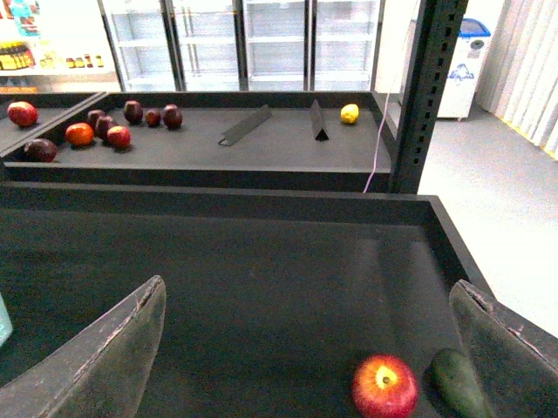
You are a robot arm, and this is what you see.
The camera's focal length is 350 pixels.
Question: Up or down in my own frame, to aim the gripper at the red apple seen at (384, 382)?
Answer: It's down in the gripper's frame.

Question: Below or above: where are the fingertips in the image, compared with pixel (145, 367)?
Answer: In the image, the fingertips are above pixel (145, 367).

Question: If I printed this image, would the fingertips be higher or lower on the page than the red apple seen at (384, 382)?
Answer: In the image, the fingertips appear higher than the red apple seen at (384, 382).

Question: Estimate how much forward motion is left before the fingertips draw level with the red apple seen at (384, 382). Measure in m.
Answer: Looks like 0.187 meters.

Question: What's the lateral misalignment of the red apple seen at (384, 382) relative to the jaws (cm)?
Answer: 12.1 centimeters right, approximately.

